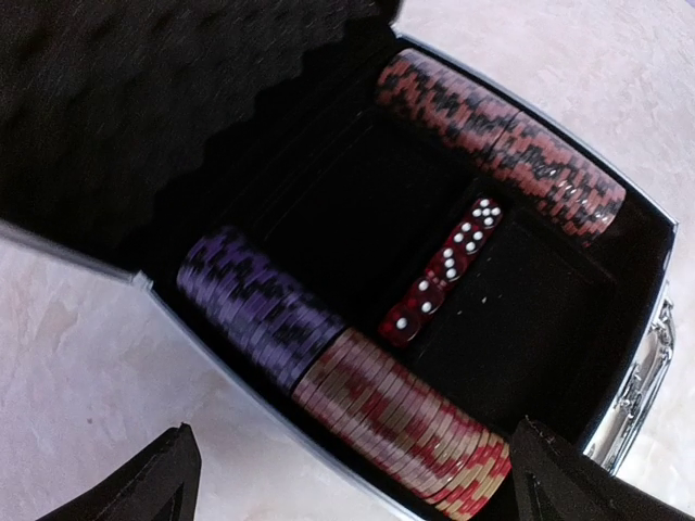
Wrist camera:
Q: Need to know the nearer one: the point at (89, 234) or the point at (628, 102).
A: The point at (89, 234).
Q: Would the point at (86, 103) be farther from the viewpoint than the point at (520, 293)?
A: No.
Q: Say how far the point at (86, 103) is from the point at (505, 77). No need to be exact. Don't use digits.
A: Twenty-five centimetres.
Q: What depth does the camera see the point at (505, 77) at? No need to be exact. Don't use digits.
A: Twenty-three centimetres.
Q: How far is the point at (520, 293) away from the point at (628, 102)? No need to be exact. Don't use digits.
A: Twenty centimetres.
Q: Measure the straight-line distance from the point at (443, 468) to the point at (89, 234). No need to be exact. Don't use digits.
A: Fifteen centimetres.
Q: quick q: the point at (384, 427) under 30 centimetres from the cam?
A: Yes.
